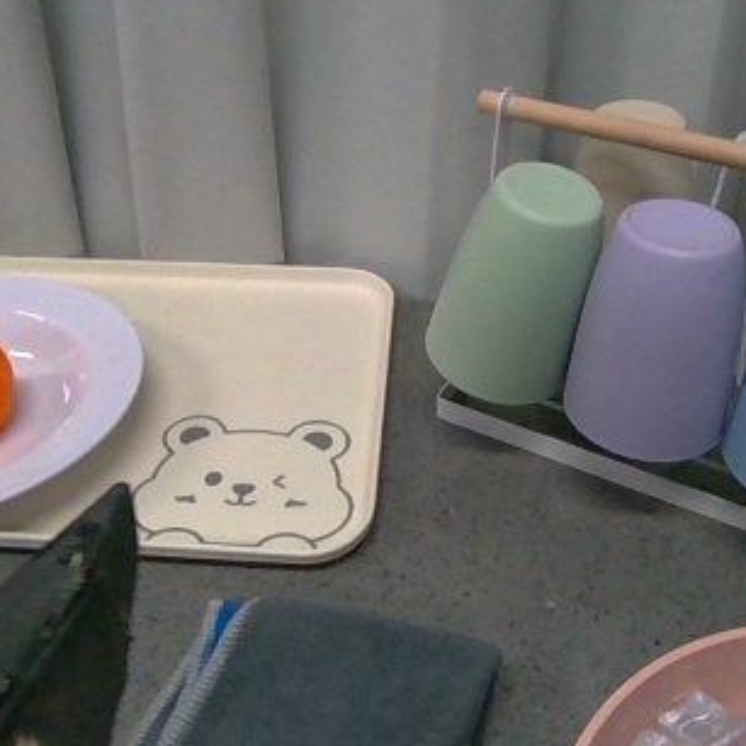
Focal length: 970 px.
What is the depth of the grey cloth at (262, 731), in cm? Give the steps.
Real size ≈ 13.1 cm
Edge pixels: (139, 731), (477, 731)
Size in the image = 477 - 139 = 338 px
Distance from the camera = focal length × real size / size in the image = 970 × 13.1 / 338 = 37.6 cm
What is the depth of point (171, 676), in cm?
40.8
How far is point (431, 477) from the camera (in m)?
0.521
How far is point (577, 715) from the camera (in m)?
0.394
